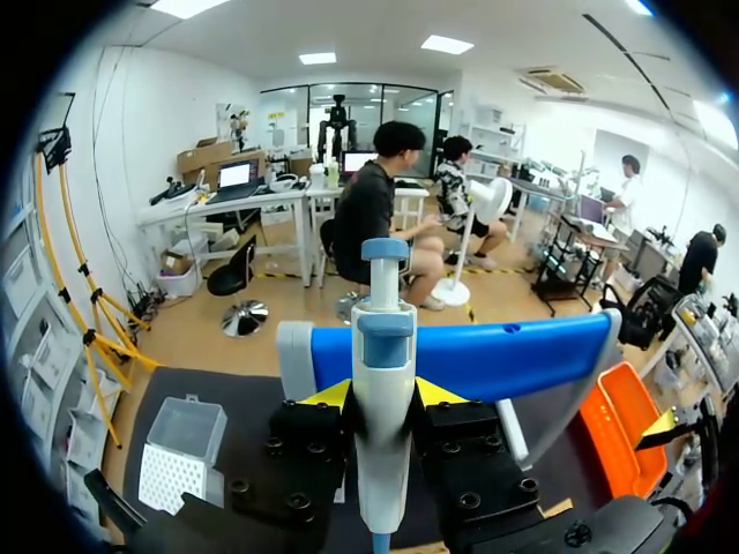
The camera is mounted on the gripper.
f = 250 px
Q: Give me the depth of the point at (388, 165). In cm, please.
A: about 104.6 cm
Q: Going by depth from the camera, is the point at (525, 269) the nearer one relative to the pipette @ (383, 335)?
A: no
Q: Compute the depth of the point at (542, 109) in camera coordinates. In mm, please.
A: about 3143 mm
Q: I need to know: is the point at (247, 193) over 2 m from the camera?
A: no
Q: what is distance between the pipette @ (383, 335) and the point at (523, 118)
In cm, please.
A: about 541.8 cm
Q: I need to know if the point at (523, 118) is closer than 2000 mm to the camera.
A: no
